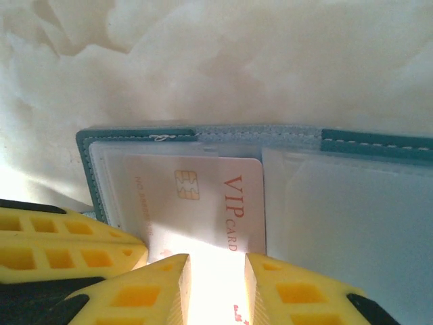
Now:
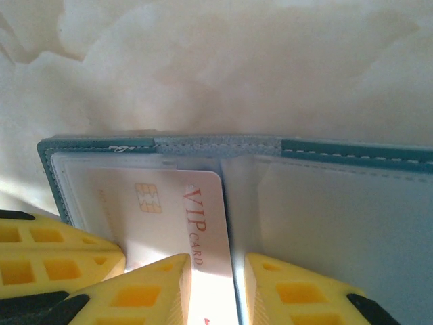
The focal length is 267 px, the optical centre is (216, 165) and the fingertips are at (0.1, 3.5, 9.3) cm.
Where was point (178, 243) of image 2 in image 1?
[213, 230]
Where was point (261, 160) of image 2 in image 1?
[299, 150]
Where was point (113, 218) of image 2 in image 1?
[150, 204]
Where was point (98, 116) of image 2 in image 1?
[139, 107]
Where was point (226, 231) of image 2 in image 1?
[263, 218]
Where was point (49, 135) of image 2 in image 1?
[87, 124]
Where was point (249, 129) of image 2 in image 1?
[292, 119]
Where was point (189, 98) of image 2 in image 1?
[233, 89]
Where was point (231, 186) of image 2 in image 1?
[269, 175]
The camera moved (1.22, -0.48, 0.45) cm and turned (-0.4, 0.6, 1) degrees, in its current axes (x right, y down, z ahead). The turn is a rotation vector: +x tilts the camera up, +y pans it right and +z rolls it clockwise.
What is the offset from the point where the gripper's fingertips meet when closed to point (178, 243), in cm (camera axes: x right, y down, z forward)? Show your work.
Same point in image 1: (213, 230)
Lens distortion: small
Without the rotation = (213, 230) rotated by (0.4, -0.6, -1) degrees = (211, 228)
Parallax in x = 211 - 178 = 33 px
Pixels from centre = 211 - 216 = -5 px
Depth = (focal length · move right - pixels from centre · move ahead) / parallax = (267 · 1.22 - (-5) · 0.45) / 33 = (325.74 - (-2.25)) / 33 = 327.99 / 33 = 9.9 cm
Right of the camera = (x - centre x) · depth / focal length = (178 - 216) · 9.9 / 267 = -1.4 cm
Down from the camera = (y - centre y) · depth / focal length = (243 - 165) · 9.9 / 267 = 2.9 cm
Offset = (right, down, depth) - fingertips = (-1.4, 2.9, 9.9) - (0.1, 3.5, 9.3) = (-1.5, -0.6, 0.6) cm
Between the fingers? maybe
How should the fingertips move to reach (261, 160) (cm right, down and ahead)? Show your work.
Same point in image 1: (299, 150)
Lens distortion: small
Without the rotation = (299, 150) rotated by (0.4, -0.6, -1) degrees = (296, 147)
Parallax in x = 296 - 261 = 35 px
Pixels from centre = 296 - 216 = 80 px
Depth = (focal length · move right - pixels from centre · move ahead) / parallax = (267 · 1.22 - 80 · 0.45) / 35 = (325.74 - 36) / 35 = 289.74 / 35 = 8.3 cm
Right of the camera = (x - centre x) · depth / focal length = (261 - 216) · 8.3 / 267 = 1.4 cm
Down from the camera = (y - centre y) · depth / focal length = (160 - 165) · 8.3 / 267 = -0.2 cm
Offset = (right, down, depth) - fingertips = (1.4, -0.2, 8.3) - (0.1, 3.5, 9.3) = (1.3, -3.7, -1.0) cm
Between the fingers? no
